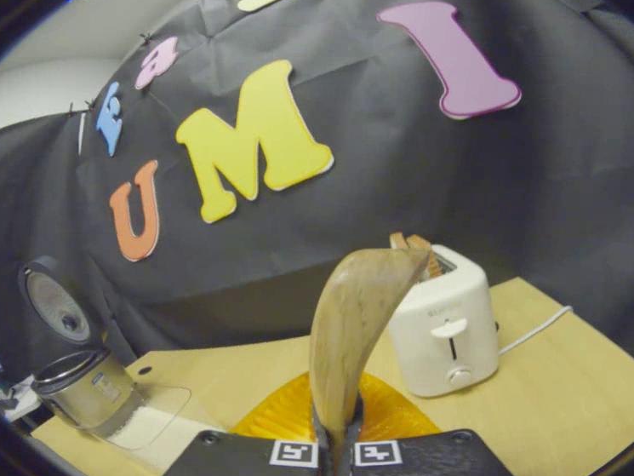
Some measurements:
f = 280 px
[request] What distance is there between the point at 279,253 and the point at 217,187? Answer in centimetres. Round it. Leave out the unit.
[reply] 24
[request] How far off is the point at 424,95 from whoever took this picture? Answer in centimetres. Round it. Leave out the unit.
[reply] 43
[request] Who's farther from the camera here, the point at 488,346 or the point at 566,242?
[reply] point at 566,242
[request] Estimate the true distance between the point at 488,346 and the point at 424,95. Answer in centimetres. Round it. Leave out the unit.
[reply] 48
